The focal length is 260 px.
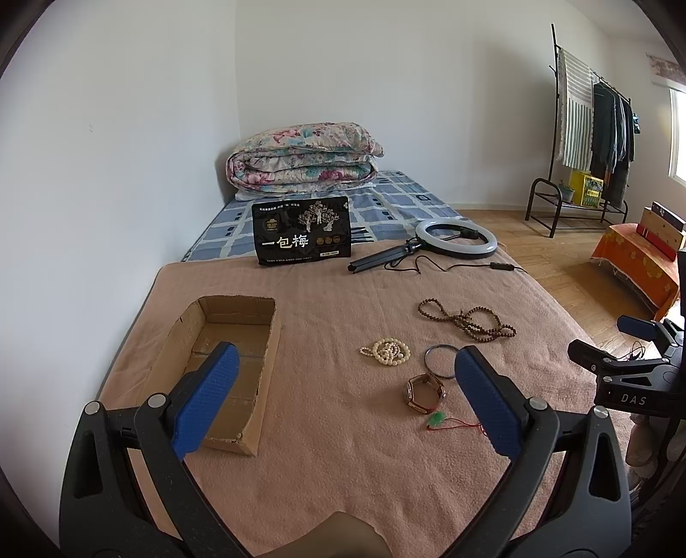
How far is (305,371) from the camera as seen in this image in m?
0.382

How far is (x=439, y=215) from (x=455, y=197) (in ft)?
3.466

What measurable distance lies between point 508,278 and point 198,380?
66.3 centimetres

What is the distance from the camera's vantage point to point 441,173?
1.728 meters

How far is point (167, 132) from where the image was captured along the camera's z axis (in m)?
0.616

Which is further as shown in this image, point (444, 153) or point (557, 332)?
point (444, 153)

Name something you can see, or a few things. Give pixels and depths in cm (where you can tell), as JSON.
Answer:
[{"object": "open cardboard box", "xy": [250, 385]}, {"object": "brown bead necklace", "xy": [467, 319]}, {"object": "red strap watch", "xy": [424, 392], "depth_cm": 33.5}, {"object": "blue bangle", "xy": [439, 360]}, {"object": "white pearl bracelet", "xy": [387, 352]}]

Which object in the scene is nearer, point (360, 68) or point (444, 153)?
point (360, 68)

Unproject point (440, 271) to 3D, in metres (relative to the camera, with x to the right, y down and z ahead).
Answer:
(0.228, 0.000, 0.599)

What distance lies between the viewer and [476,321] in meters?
0.447

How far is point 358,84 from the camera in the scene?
1.369m

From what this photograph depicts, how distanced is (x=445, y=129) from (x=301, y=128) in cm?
106.5

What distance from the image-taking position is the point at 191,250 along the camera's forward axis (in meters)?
0.775

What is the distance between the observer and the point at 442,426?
0.943ft

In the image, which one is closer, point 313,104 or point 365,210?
point 365,210

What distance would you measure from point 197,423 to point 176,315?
0.515 meters

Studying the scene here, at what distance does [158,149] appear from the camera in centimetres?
57.8

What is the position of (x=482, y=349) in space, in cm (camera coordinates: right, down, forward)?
(23.4, 13.2, 39.2)
